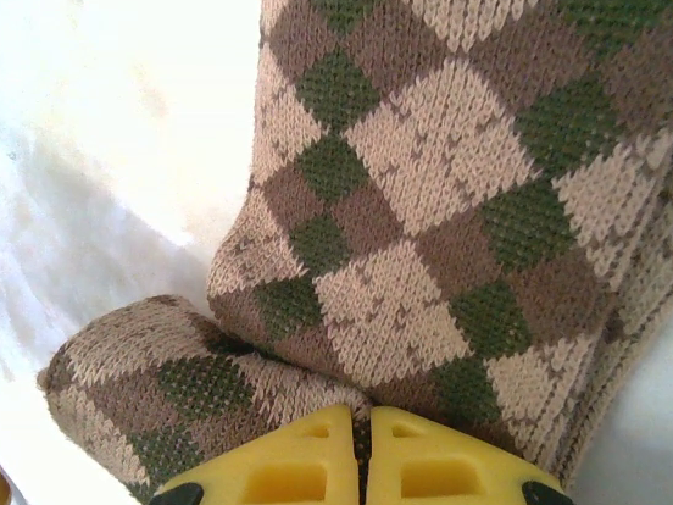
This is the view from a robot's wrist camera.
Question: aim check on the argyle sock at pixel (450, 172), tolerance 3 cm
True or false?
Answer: false

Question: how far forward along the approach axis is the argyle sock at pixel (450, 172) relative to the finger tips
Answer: 7 mm

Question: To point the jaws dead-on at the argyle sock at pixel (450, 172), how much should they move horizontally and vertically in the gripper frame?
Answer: 15 mm to the right and 50 mm up

